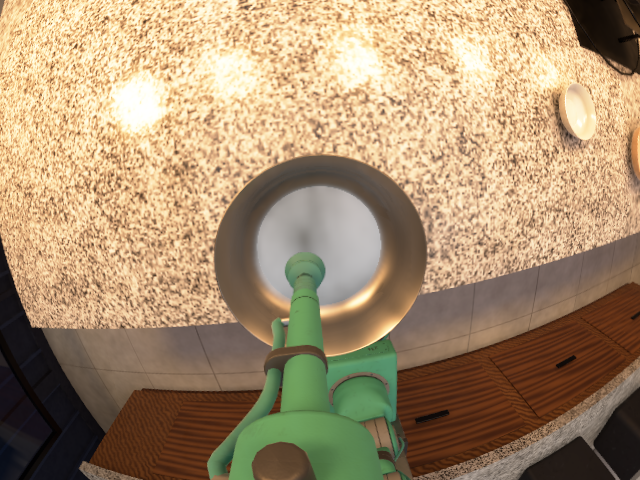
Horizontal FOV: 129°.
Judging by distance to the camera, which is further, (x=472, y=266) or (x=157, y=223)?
(x=472, y=266)

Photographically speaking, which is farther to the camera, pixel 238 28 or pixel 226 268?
pixel 238 28

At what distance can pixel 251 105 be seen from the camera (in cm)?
47.8

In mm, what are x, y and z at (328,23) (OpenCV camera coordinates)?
(17, -420, 440)

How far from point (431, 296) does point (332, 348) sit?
5.052 feet

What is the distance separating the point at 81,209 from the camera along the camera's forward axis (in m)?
0.506

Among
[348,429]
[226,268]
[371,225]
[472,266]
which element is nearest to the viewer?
[348,429]

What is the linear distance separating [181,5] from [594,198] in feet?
3.861

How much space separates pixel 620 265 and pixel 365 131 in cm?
322.5

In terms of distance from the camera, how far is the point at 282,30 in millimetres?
440

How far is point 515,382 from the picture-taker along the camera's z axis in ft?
4.308

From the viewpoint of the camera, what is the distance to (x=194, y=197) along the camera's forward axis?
51.7cm

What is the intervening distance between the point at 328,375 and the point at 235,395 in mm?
1366

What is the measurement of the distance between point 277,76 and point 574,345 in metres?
2.400

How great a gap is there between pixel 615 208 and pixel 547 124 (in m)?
0.455

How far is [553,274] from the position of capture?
1648mm

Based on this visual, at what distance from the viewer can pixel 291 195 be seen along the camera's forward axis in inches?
10.41

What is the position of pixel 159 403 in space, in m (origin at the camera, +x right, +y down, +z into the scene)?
(-1.156, 1.178, 1.579)

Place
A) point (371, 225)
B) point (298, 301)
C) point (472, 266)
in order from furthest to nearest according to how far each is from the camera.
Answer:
1. point (472, 266)
2. point (371, 225)
3. point (298, 301)

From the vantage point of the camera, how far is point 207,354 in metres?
1.669

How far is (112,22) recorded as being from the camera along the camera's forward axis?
395mm

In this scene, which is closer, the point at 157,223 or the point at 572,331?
the point at 157,223

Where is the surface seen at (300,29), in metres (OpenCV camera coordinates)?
(-0.038, -0.405, 0.441)
